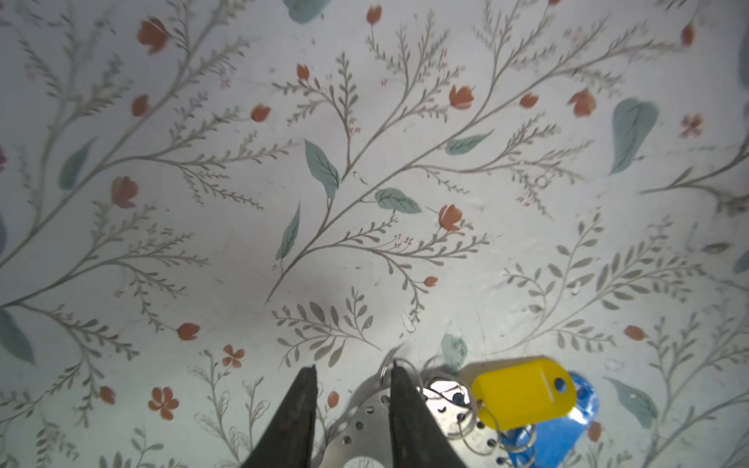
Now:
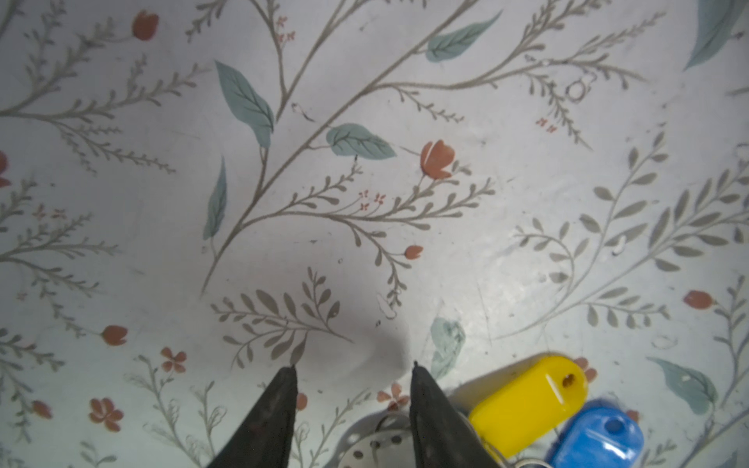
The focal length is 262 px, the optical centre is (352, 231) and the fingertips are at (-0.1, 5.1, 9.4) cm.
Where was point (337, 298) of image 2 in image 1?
[371, 313]
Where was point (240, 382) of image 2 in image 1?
[285, 379]
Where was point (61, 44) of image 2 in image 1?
[199, 118]
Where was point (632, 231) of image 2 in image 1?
[585, 278]
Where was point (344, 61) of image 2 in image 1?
[391, 148]
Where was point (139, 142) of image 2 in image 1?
[240, 186]
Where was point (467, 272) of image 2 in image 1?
[469, 299]
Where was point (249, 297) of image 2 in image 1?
[303, 307]
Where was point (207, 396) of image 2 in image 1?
[255, 390]
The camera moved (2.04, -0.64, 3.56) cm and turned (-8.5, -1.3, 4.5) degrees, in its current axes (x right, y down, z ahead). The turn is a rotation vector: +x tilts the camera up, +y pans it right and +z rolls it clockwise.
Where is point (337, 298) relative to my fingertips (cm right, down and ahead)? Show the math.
Same point in image 1: (371, 313)
Lens distortion: small
With the camera's turn undone = (371, 313) rotated by (8.5, 1.3, -4.5) degrees = (381, 270)
Shift in x = 381 - 337 = 44 px
Pixels from centre = 381 - 352 = 29 px
Depth = (focal length * move right - pixels from centre * move ahead) / shift = (262 * 2.04 - 29 * 3.56) / 44 = (534.48 - 103.24) / 44 = 431.24 / 44 = 9.8 cm
Right of the camera = (x - centre x) * depth / focal length = (337 - 352) * 9.8 / 262 = -0.6 cm
Down from the camera = (y - centre y) * depth / focal length = (298 - 231) * 9.8 / 262 = 2.5 cm
From the fingertips = (right, down, depth) - fingertips = (-0.6, 2.5, 9.8) - (-0.1, 5.1, 9.4) = (-0.5, -2.6, 0.4) cm
Between the fingers? no
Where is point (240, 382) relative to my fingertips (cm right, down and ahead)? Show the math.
Same point in image 1: (285, 379)
Lens distortion: small
With the camera's turn undone = (285, 379) rotated by (8.5, 1.3, -4.5) degrees = (305, 335)
Shift in x = 305 - 240 = 65 px
Pixels from centre = 305 - 352 = -47 px
Depth = (focal length * move right - pixels from centre * move ahead) / shift = (262 * 2.04 - (-47) * 3.56) / 65 = (534.48 - (-167.32)) / 65 = 701.8 / 65 = 10.8 cm
Right of the camera ≈ -4.6 cm
Down from the camera ≈ 5.8 cm
From the fingertips = (right, down, depth) - fingertips = (-4.6, 5.8, 10.8) - (-0.1, 5.1, 9.4) = (-4.5, 0.7, 1.4) cm
Between the fingers? maybe
